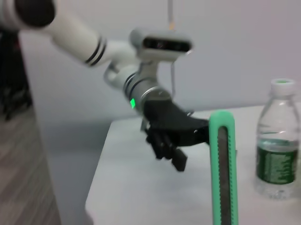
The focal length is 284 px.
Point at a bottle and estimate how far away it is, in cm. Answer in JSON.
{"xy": [277, 141], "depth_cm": 40.6}
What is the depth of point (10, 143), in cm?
270.8
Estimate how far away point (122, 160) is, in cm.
60.3
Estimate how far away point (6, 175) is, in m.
2.158
